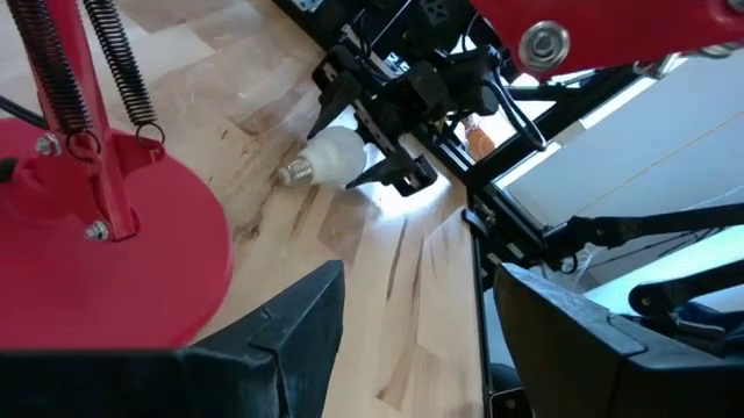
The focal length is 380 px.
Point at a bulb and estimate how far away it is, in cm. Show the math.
Location: (331, 160)
Edges: (322, 131), (322, 182)
Size in pixels = 182 - 131 = 51 px
Physical size ≈ 5.1 cm
Distance from the camera = focal length · physical size / size in pixels = 380 · 5.1 / 51 = 38.0 cm
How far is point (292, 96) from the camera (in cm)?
44.4
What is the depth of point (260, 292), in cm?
26.5
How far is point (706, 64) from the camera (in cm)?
234.6
